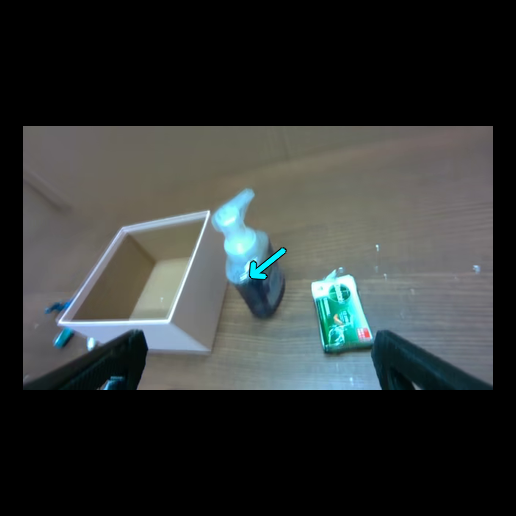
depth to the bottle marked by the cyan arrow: 0.28m
